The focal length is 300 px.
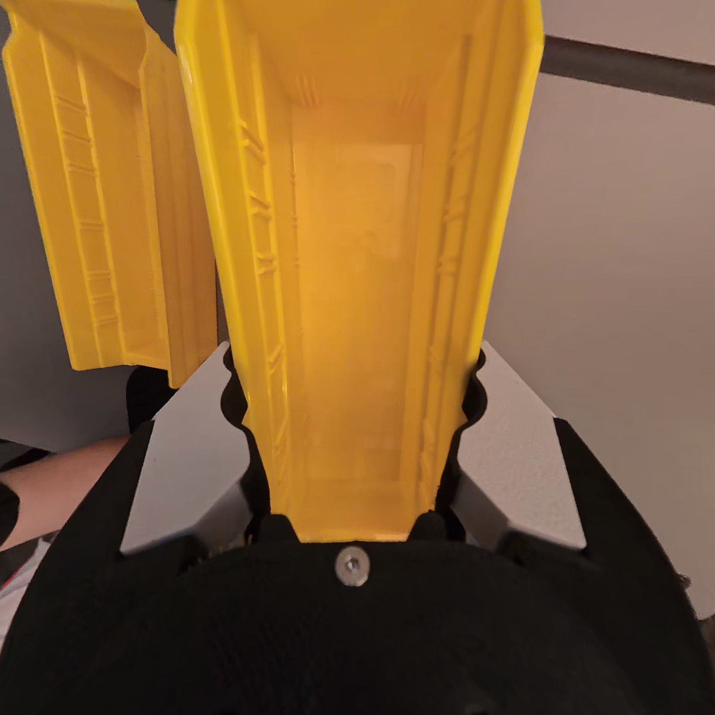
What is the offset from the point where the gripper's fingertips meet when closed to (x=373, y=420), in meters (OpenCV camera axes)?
(0.014, 0.063, 0.081)

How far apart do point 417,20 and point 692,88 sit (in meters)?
0.30

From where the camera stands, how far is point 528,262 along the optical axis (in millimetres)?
308

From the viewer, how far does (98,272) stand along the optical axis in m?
0.30

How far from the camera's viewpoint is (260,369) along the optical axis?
13.5 cm

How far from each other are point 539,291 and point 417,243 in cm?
20.3

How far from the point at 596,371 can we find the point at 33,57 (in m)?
0.57

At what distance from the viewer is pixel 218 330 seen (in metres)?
0.38

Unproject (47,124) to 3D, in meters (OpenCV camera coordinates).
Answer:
(-0.246, -0.184, 0.238)

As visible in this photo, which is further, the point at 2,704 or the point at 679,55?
the point at 679,55

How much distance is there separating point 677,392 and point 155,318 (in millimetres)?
614

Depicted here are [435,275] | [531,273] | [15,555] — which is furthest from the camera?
[15,555]

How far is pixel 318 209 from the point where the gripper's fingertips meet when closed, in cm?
8.3

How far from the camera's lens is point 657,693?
1.60 inches

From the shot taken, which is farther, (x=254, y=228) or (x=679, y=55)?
(x=679, y=55)

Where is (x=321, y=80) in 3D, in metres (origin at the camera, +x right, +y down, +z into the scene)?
(-0.017, -0.134, 0.145)

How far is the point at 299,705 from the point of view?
3.7 centimetres

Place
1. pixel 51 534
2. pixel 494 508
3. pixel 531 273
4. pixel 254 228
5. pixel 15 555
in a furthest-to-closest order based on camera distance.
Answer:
pixel 51 534 > pixel 15 555 > pixel 531 273 > pixel 254 228 > pixel 494 508

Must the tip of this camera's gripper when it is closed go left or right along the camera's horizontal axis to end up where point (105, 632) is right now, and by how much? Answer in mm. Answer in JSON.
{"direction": "left", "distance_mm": 37}

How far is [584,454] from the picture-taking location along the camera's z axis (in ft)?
0.24

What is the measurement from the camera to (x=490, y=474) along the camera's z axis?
0.07 meters

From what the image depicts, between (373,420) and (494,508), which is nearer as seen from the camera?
(494,508)

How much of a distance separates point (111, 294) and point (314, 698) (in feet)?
1.29

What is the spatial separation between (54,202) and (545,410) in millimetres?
381

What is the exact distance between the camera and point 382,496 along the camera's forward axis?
234 millimetres

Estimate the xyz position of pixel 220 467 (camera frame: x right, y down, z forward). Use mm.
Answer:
(-32, 26, 71)

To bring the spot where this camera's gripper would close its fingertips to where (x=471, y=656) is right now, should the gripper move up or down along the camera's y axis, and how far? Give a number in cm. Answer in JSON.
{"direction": "down", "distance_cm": 5.4}
